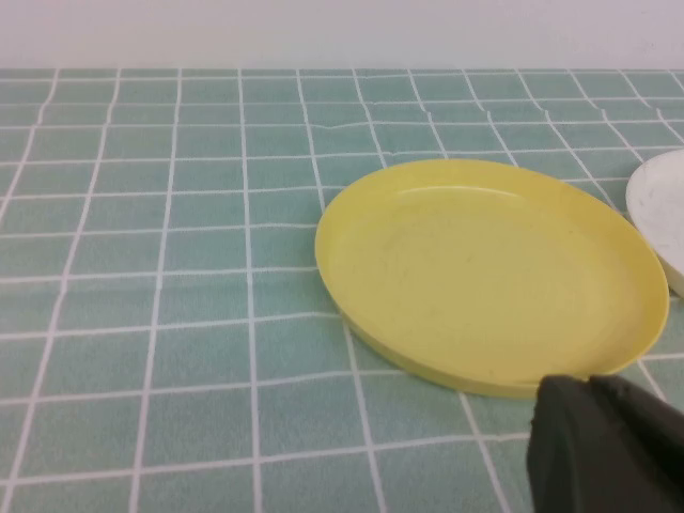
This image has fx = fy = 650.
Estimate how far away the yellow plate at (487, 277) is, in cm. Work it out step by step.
True span ≈ 19.9 cm
Edges: (317, 235), (664, 322)
Span in the image = √((664 - 317)² + (322 - 235)²) = 358 px
Depth = focal length · true span / span in the image = 650 · 19.9 / 358 = 36.1 cm
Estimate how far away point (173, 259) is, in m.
0.399
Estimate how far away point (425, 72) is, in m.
0.628
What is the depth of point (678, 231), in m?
0.434
